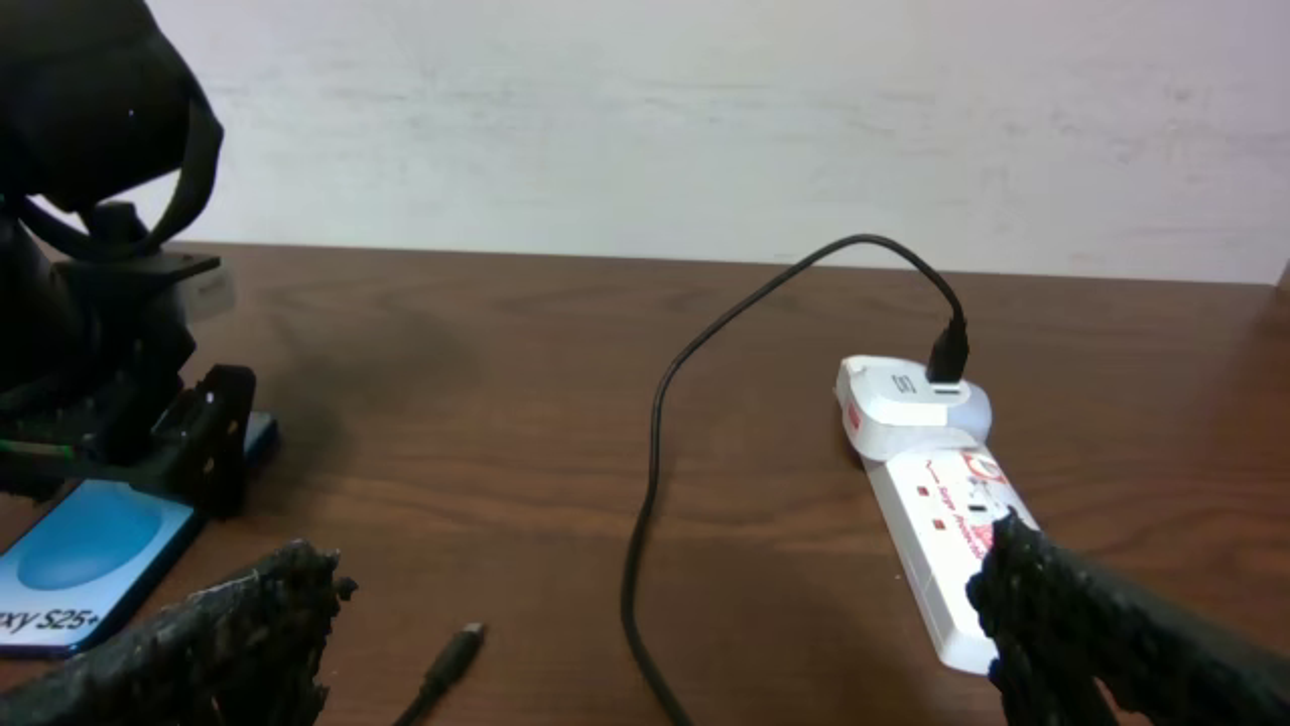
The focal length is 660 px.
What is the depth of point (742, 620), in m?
0.280
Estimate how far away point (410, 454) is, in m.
0.371
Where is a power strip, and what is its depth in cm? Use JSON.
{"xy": [916, 424], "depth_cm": 32.6}
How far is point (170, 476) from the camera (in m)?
0.256
